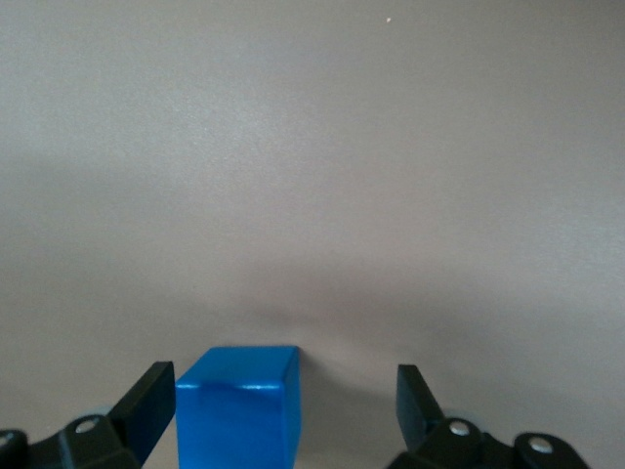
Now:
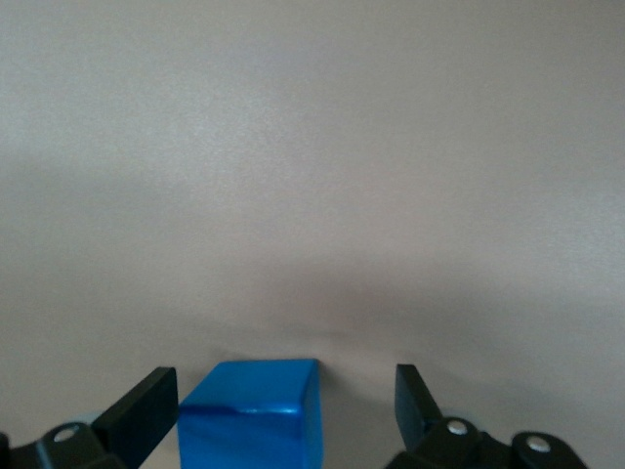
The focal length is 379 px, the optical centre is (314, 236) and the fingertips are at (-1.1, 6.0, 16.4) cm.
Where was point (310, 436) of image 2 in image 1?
[289, 410]
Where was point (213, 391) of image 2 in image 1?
[205, 371]
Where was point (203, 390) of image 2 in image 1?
[196, 370]
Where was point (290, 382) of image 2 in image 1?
[273, 365]
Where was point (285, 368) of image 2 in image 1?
[269, 354]
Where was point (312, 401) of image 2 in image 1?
[292, 381]
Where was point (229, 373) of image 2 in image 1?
[219, 357]
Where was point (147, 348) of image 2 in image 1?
[146, 333]
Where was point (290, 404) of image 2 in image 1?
[272, 382]
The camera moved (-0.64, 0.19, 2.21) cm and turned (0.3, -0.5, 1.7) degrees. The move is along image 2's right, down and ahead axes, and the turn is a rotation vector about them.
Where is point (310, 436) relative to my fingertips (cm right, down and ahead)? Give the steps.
Match in image 1: (289, 410)
Lens distortion: small
Corrected for the turn = (289, 410) rotated by (-0.3, 0.5, -1.7) degrees = (297, 413)
Shift in y = 413 − 436 = -23 px
Pixels from centre = 413 − 236 = 177 px
Depth = (focal length × move down − pixels from centre × move ahead) ÷ shift = (379 × 0.19 − 177 × 2.21) ÷ (-23) = (72.01 − 391.17) ÷ (-23) = -319.16 ÷ (-23) = 13.9 cm
Right of the camera = (x − centre x) × depth ÷ focal length = (310 − 314) × 13.9 ÷ 379 = -0.1 cm
Down from the camera = (y − centre y) × depth ÷ focal length = (436 − 236) × 13.9 ÷ 379 = 7.3 cm
Offset = (right, down, depth) − fingertips = (-0.1, 7.3, 13.9) − (-1.1, 6.0, 16.4) = (1.0, 1.3, -2.5) cm
Would the fingertips close on that exact spot? maybe
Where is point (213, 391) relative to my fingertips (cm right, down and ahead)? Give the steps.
Match in image 1: (205, 371)
Lens distortion: small
Corrected for the turn = (205, 371) rotated by (-0.3, 0.5, -1.7) degrees = (212, 376)
Shift in y = 376 − 391 = -15 px
Pixels from centre = 376 − 236 = 140 px
Depth = (focal length × move down − pixels from centre × move ahead) ÷ shift = (379 × 0.19 − 140 × 2.21) ÷ (-15) = (72.01 − 309.4) ÷ (-15) = -237.39 ÷ (-15) = 15.8 cm
Right of the camera = (x − centre x) × depth ÷ focal length = (213 − 314) × 15.8 ÷ 379 = -4.2 cm
Down from the camera = (y − centre y) × depth ÷ focal length = (391 − 236) × 15.8 ÷ 379 = 6.5 cm
Offset = (right, down, depth) − fingertips = (-4.2, 6.5, 15.8) − (-1.1, 6.0, 16.4) = (-3.1, 0.5, -0.6) cm
Would the fingertips close on that exact spot? maybe
